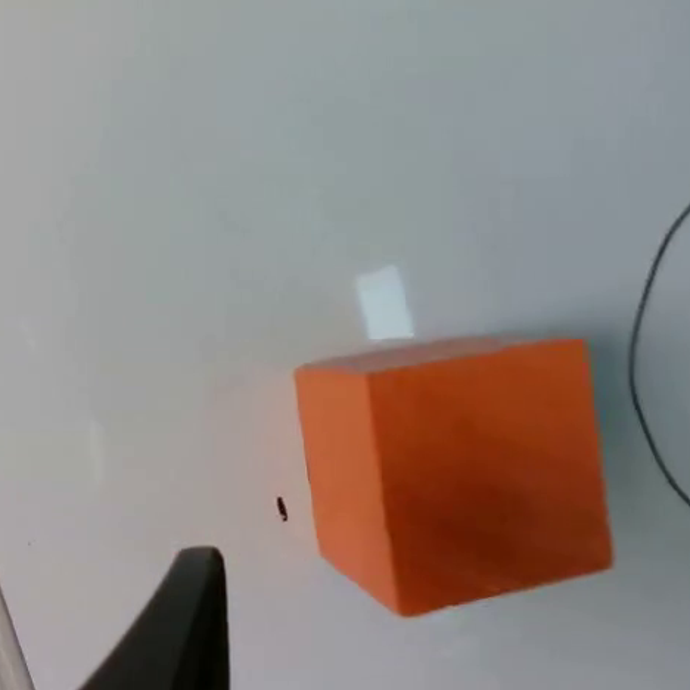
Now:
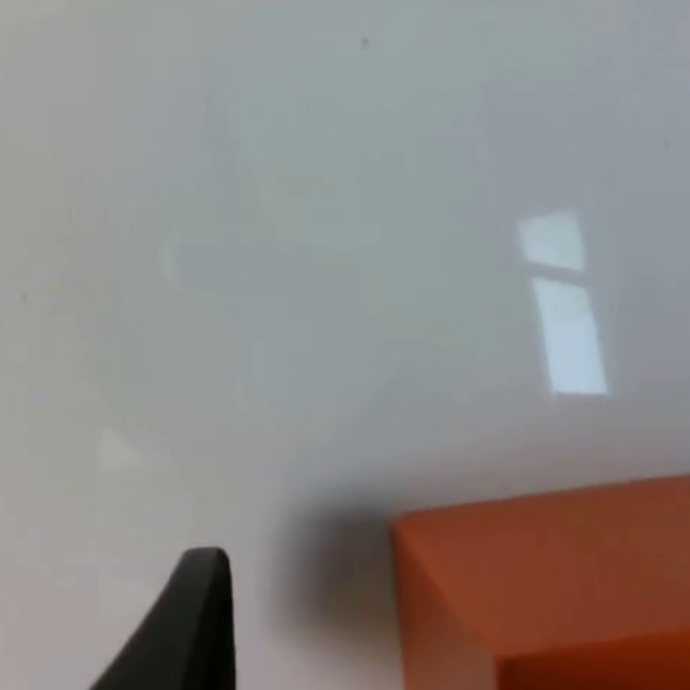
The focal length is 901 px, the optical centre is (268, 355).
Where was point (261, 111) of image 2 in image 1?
[203, 120]
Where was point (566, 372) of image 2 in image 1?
[396, 281]
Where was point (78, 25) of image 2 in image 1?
[88, 66]
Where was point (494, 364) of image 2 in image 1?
[353, 277]
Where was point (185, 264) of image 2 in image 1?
[159, 215]
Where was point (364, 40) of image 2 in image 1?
[264, 78]
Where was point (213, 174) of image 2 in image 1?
[175, 159]
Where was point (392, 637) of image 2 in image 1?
[300, 452]
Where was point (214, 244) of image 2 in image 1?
[177, 202]
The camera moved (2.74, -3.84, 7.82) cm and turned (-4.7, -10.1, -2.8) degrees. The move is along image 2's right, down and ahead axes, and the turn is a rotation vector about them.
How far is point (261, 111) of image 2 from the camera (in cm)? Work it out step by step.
Match in image 1: (203, 120)
Lens distortion: small
Without the rotation = (203, 120) rotated by (4.7, 10.1, 2.8) degrees = (376, 39)
Shift in x = 376 - 261 = 115 px
Pixels from centre = 376 - 268 = 108 px
Depth = (focal length * move right - pixels from centre * move ahead) / shift = (901 * 2.74 - 108 * 7.82) / 115 = (2468.74 - 844.56) / 115 = 1624.18 / 115 = 14.1 cm
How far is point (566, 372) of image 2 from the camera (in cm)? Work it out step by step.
Match in image 1: (396, 281)
Lens distortion: small
Without the rotation = (396, 281) rotated by (4.7, 10.1, 2.8) degrees = (572, 212)
Shift in y = 212 - 372 = -160 px
Pixels from centre = 212 - 355 = -143 px
Depth = (focal length * move down - pixels from centre * move ahead) / shift = (901 * (-3.84) - (-143) * 7.82) / (-160) = (-3459.84 - (-1118.26)) / (-160) = -2341.58 / (-160) = 14.6 cm
